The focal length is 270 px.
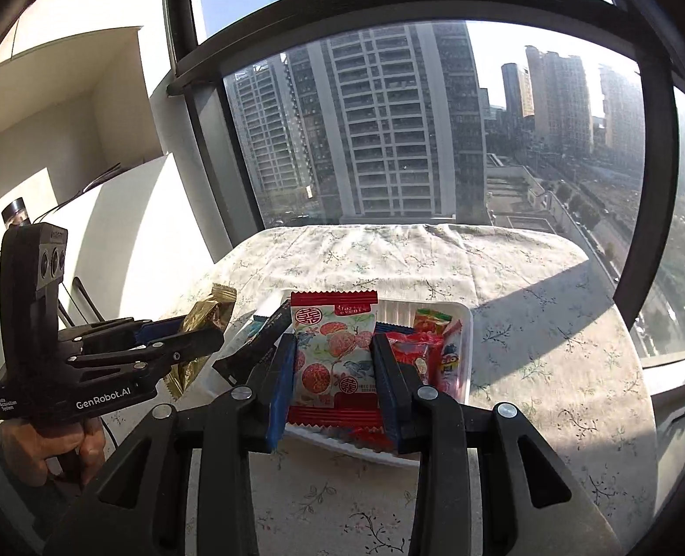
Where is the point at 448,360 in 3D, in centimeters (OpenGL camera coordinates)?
(9.8, -7.6, -23.0)

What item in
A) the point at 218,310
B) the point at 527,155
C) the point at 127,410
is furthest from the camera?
the point at 527,155

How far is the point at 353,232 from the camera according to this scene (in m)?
0.582

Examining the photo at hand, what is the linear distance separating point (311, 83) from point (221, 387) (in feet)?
2.004

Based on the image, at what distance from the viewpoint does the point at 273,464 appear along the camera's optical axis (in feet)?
0.675

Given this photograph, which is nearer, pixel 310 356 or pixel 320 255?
pixel 310 356

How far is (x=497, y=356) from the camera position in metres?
0.260

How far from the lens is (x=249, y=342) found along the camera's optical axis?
267 mm

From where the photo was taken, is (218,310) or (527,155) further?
(527,155)

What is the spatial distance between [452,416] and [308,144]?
64.7 cm

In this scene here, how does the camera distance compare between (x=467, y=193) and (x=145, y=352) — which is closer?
(x=145, y=352)

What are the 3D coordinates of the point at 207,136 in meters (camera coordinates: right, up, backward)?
(-0.333, 0.353, -0.547)

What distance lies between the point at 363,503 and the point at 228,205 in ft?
2.297

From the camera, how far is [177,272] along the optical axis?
0.584 metres

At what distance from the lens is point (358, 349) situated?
11.3 cm

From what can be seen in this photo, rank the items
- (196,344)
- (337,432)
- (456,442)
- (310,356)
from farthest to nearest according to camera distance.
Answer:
(337,432), (196,344), (310,356), (456,442)

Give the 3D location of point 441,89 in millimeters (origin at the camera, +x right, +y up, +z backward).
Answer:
(201, 374, -419)

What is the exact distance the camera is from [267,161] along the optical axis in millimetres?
652

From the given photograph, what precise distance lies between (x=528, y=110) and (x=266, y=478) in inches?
27.83

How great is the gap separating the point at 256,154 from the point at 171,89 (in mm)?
317

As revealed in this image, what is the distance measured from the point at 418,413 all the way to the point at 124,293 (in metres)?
0.614

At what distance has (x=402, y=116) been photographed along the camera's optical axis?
48.3cm

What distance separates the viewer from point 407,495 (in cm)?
16.5
